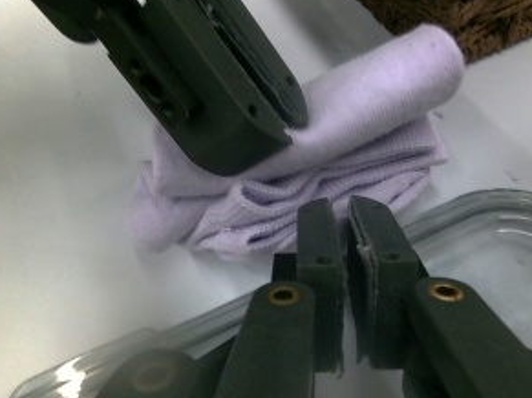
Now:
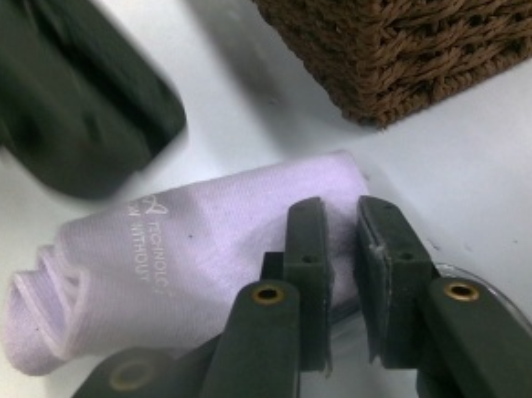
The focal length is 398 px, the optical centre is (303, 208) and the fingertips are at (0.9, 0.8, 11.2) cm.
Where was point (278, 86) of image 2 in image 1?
[345, 34]
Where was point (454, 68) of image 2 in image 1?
[531, 7]
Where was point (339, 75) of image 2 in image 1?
[414, 15]
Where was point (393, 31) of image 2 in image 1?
out of view
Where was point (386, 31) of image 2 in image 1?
out of view
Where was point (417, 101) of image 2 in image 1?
[491, 42]
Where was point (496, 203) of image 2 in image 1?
out of view
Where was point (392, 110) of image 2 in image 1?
[466, 49]
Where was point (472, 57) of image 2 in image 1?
out of view
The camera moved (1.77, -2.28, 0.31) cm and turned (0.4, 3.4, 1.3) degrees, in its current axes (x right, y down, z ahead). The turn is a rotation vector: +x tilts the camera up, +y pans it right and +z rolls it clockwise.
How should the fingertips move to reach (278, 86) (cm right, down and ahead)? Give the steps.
Same point in image 1: (345, 34)
Lens distortion: small
Corrected for the turn = (345, 34) rotated by (-0.4, -3.4, -1.3) degrees = (317, 37)
Shift in y = 37 - 86 = -49 px
Pixels from centre = 37 - 208 = -171 px
Depth = (focal length × move down - pixels from centre × move ahead) / shift = (398 × (-2.28) - (-171) × 0.31) / (-49) = (-907.44 - (-53.01)) / (-49) = -854.43 / (-49) = 17.4 cm
Right of the camera = (x - centre x) × depth / focal length = (278 - 303) × 17.4 / 398 = -1.1 cm
Down from the camera = (y - centre y) × depth / focal length = (86 - 208) × 17.4 / 398 = -5.3 cm
Offset = (right, down, depth) - fingertips = (-1.1, -5.3, 17.4) - (0.9, 0.8, 11.2) = (-2.0, -6.1, 6.2) cm
Between the fingers? no
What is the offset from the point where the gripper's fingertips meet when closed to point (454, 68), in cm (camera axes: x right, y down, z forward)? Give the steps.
Same point in image 1: (531, 7)
Lens distortion: small
Corrected for the turn = (531, 7) rotated by (-0.4, -3.4, -1.3) degrees = (496, 12)
Shift in y = 12 - 68 = -56 px
Pixels from centre = 12 - 208 = -196 px
Depth = (focal length × move down - pixels from centre × move ahead) / shift = (398 × (-2.28) - (-196) × 0.31) / (-56) = (-907.44 - (-60.76)) / (-56) = -846.68 / (-56) = 15.1 cm
Right of the camera = (x - centre x) × depth / focal length = (454 - 303) × 15.1 / 398 = 5.7 cm
Down from the camera = (y - centre y) × depth / focal length = (68 - 208) × 15.1 / 398 = -5.3 cm
Offset = (right, down, depth) - fingertips = (5.7, -5.3, 15.1) - (0.9, 0.8, 11.2) = (4.8, -6.1, 3.9) cm
Between the fingers? no
